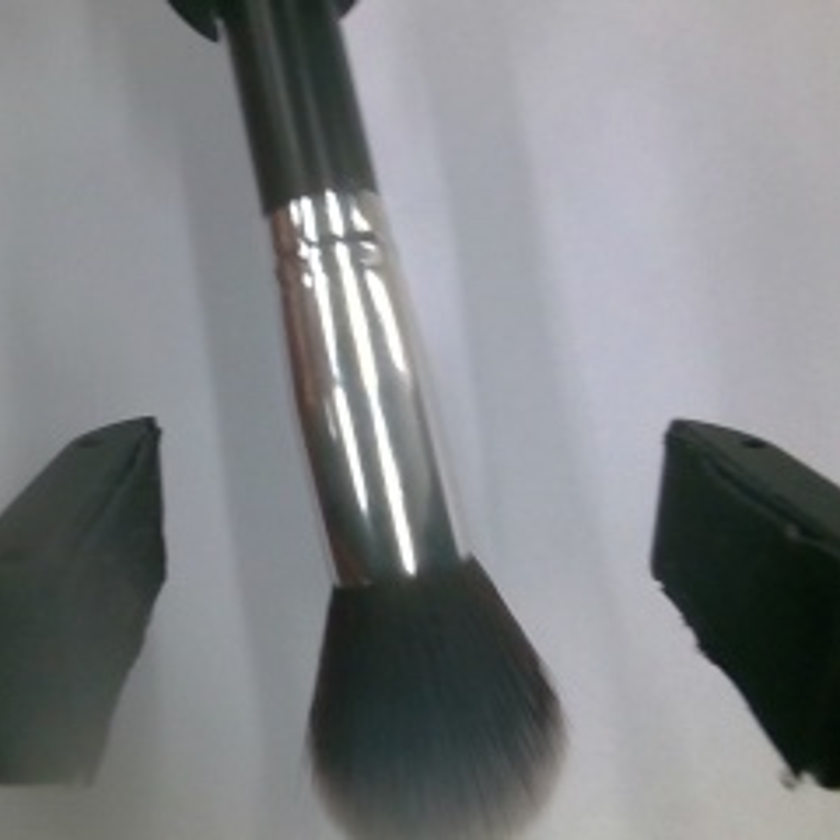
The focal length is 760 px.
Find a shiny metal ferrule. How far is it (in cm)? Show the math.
Pixel: (351, 327)
Edge pixels: (320, 194), (398, 574)
Size in pixels = sqrt((398 - 320)**2 + (574 - 194)**2) = 388 px
Actual size ~ 4.9 cm
Depth = focal length * actual size / size in pixels = 760 * 4.9 / 388 = 9.6 cm
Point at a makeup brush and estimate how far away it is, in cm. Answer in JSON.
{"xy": [439, 726], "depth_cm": 8.8}
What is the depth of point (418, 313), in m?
0.17
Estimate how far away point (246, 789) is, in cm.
16.3
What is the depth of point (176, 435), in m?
0.17
